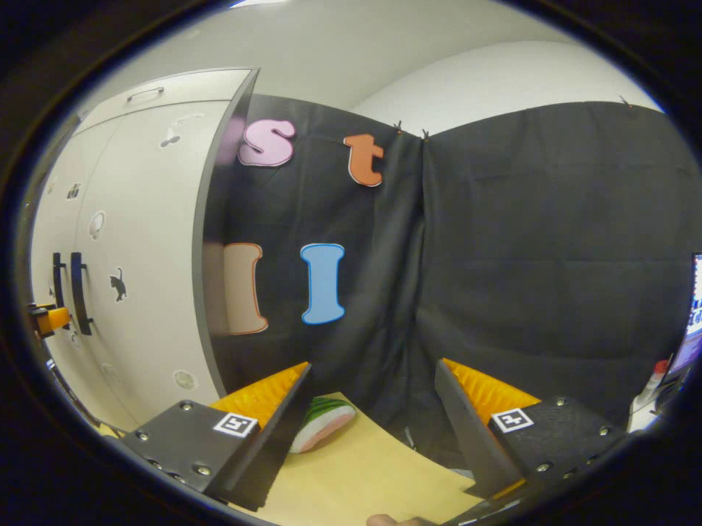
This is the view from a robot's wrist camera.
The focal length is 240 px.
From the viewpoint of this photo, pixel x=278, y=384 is 0.113 metres away.
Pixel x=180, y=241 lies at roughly 0.541 metres from the camera.
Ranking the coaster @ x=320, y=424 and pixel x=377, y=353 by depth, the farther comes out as pixel x=377, y=353.
